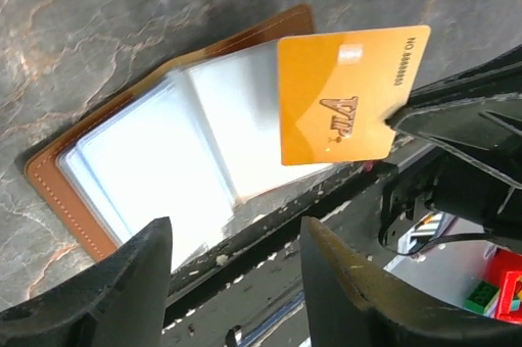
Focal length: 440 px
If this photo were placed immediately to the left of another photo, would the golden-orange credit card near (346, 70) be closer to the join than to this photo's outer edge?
yes
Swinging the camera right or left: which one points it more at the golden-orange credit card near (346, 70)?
right
